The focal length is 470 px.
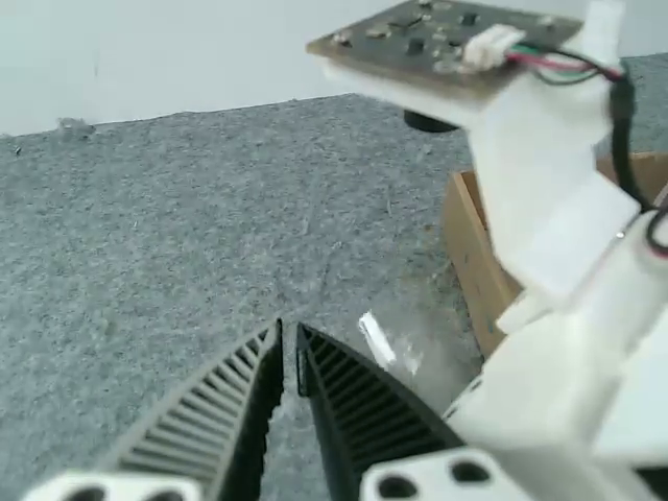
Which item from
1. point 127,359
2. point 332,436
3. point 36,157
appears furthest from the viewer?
point 36,157

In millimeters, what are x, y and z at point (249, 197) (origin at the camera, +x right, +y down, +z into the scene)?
(-78, -55, 442)

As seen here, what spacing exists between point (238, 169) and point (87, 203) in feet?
0.486

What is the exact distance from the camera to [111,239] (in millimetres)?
423

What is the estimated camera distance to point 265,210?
42.9 cm

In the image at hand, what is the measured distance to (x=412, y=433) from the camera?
0.087m

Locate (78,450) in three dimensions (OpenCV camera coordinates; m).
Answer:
(-0.163, 0.125, 0.303)

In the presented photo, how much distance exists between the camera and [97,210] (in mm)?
449

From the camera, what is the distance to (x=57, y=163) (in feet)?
1.663

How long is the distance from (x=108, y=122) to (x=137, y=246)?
25.0 cm

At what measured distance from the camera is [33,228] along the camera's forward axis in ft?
1.447

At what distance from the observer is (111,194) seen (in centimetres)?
46.2

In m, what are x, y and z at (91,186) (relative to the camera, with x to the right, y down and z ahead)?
(-0.242, -0.070, 0.473)

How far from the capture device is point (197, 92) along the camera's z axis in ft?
1.880

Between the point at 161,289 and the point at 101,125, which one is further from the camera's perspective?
the point at 101,125

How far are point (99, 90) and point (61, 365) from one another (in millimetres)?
361

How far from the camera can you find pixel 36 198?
18.48 inches

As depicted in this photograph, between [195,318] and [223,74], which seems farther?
[223,74]

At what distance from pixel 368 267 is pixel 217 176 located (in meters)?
0.189

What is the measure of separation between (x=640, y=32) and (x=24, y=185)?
27.02 inches

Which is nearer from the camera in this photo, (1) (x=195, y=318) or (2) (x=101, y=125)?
(1) (x=195, y=318)

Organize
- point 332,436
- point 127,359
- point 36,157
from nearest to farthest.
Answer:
point 332,436 < point 127,359 < point 36,157

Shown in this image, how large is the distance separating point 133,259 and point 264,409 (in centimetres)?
34.1
